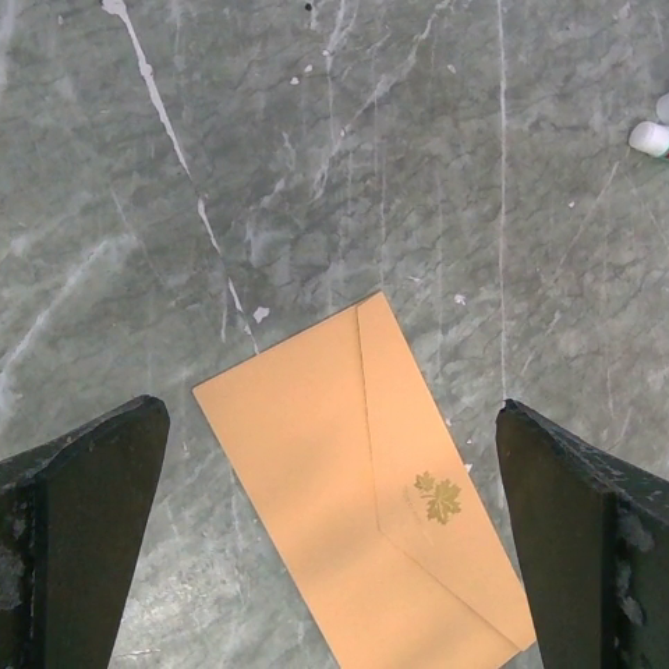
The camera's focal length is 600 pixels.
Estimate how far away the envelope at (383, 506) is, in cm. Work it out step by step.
True size ≈ 10.8 cm
Endpoints: (282, 558), (462, 467)
Apparent size = √((462 - 282)² + (558 - 467)²) = 202 px
Depth = focal length × true size / apparent size = 600 × 10.8 / 202 = 32.1 cm
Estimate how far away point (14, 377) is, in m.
0.26
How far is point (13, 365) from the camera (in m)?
0.26
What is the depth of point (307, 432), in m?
0.31
